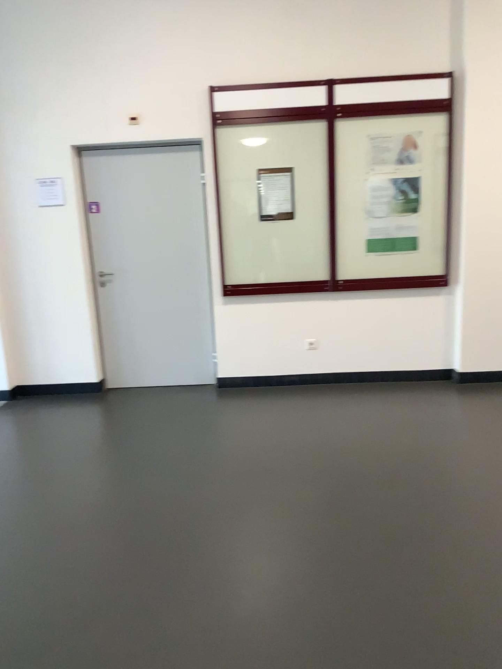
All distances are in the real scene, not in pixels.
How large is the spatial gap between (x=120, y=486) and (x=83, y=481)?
0.78 ft

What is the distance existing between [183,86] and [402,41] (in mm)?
1679

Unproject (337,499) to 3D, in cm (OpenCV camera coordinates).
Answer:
(43, 84, 279)

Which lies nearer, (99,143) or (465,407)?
(465,407)

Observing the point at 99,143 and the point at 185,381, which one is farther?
the point at 185,381

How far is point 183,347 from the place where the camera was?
4.80 meters

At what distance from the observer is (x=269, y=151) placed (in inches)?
170

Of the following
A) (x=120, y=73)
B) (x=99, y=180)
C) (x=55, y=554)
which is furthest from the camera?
(x=99, y=180)

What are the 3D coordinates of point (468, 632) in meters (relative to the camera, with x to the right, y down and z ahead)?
(0.74, 1.02, 1.89)

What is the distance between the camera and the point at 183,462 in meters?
3.31

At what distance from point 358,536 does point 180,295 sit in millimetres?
2773

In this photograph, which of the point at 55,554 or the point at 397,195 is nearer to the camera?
the point at 55,554

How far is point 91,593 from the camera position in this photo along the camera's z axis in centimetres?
218

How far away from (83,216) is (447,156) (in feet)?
9.62

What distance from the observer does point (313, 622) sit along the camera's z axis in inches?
77.3

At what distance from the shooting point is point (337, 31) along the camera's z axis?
4.17 meters

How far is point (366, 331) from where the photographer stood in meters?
4.62

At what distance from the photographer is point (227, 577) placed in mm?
2227

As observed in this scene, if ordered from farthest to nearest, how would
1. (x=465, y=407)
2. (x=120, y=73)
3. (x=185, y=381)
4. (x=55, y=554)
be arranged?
(x=185, y=381)
(x=120, y=73)
(x=465, y=407)
(x=55, y=554)

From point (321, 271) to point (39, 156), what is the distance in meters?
2.43

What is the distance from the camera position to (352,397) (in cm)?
434

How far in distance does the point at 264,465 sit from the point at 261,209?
2.11m

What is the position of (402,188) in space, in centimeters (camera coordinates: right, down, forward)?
(118, -113, 434)
